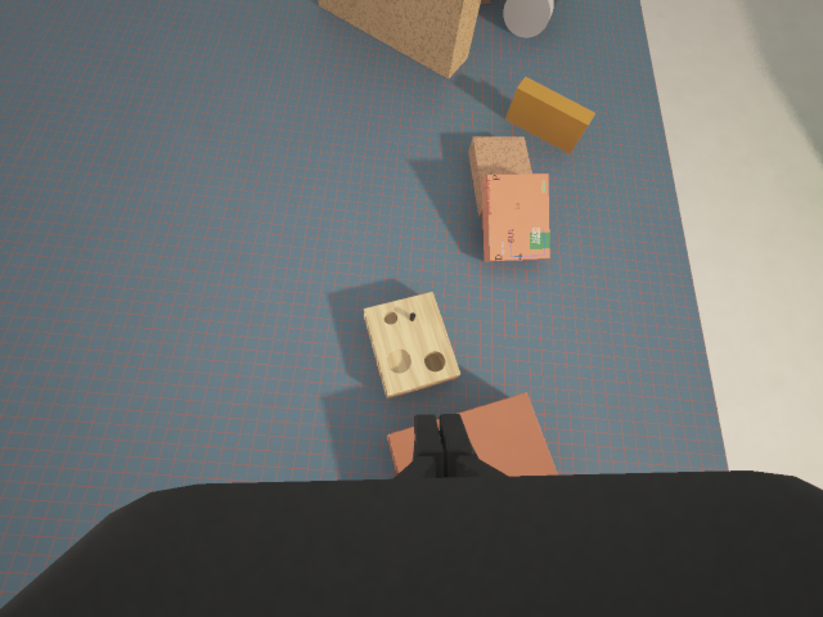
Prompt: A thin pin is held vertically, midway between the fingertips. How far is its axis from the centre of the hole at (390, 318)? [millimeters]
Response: 108 millimetres

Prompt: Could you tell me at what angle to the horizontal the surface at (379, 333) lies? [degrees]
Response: 1°

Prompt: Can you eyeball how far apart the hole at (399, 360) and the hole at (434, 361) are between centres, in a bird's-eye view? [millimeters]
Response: 30 millimetres

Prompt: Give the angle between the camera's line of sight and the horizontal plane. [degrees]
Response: 69°

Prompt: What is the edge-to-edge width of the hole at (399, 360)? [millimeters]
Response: 21 millimetres

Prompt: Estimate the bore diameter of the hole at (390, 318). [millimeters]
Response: 12 millimetres

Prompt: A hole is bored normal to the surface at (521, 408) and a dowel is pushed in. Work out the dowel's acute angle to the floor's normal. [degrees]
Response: 0°

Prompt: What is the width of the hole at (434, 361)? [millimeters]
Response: 18 millimetres

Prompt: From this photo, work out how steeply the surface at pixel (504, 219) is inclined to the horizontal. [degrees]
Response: 24°

